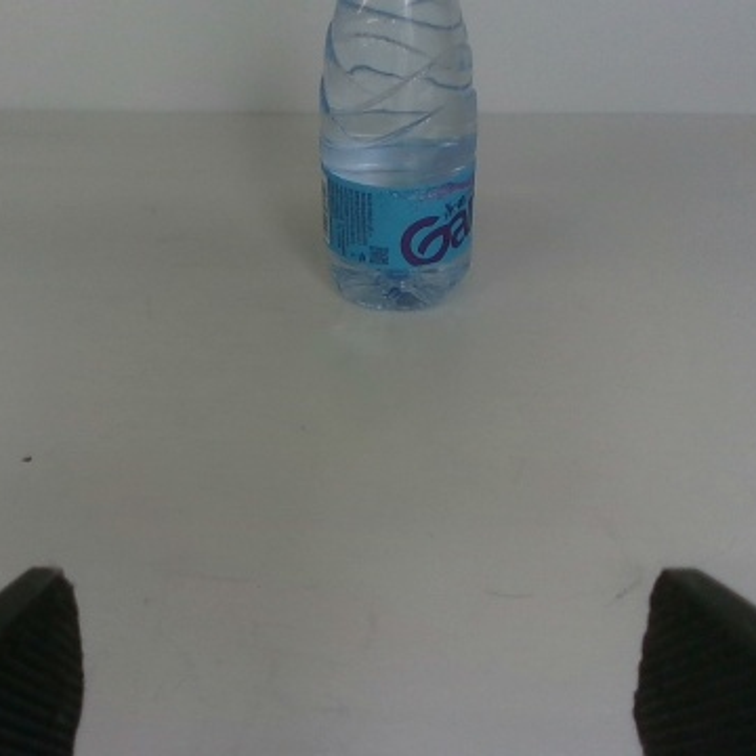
Relative to my fingers, the bottle seen at column 400, row 95 is on my right.
Measured along the approach axis, the fingertips are short of the bottle seen at column 400, row 95 by 292 mm.
In the camera picture, the vertical way to aim at the bottle seen at column 400, row 95 is up.
